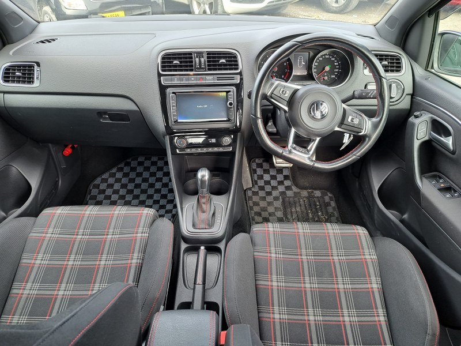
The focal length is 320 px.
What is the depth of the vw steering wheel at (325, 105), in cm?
87.8
